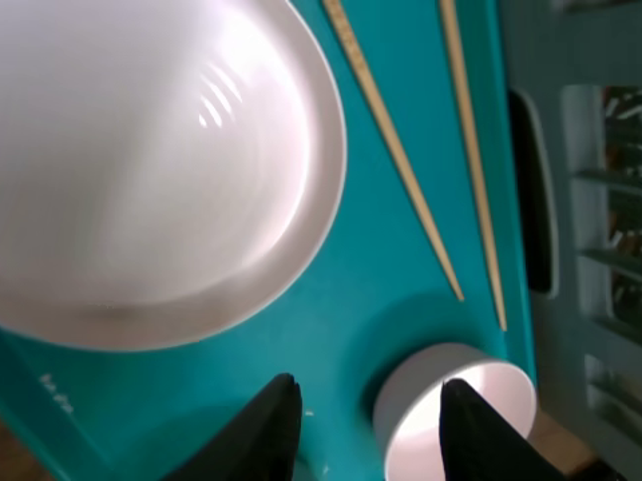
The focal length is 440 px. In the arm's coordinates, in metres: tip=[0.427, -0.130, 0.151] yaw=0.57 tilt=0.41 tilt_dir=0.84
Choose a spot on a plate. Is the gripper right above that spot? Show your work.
Plate: at (146, 134)
Going straight down, the gripper lands at: (255, 212)
Offset right in the picture ≈ -0.046 m
Offset up in the picture ≈ 0.043 m
Picture right, in the arm's axes = (cos(yaw), sin(yaw)) = (cos(0.57), sin(0.57)) = (0.842, 0.540)
Picture up, in the arm's axes = (-sin(yaw), cos(yaw)) = (-0.540, 0.842)
Move = offset right · picture right + offset up · picture up = -0.046 · (0.842, 0.540) + 0.043 · (-0.540, 0.842) = (-0.062, 0.011) m
Goal = tip + move = (0.427, -0.130) + (-0.062, 0.011) = (0.365, -0.119) m
Length of the move = √((-0.062)² + 0.011²) = 0.063 m
Lined up (within 0.02 m)? 0.063 ≥ 0.02, so no
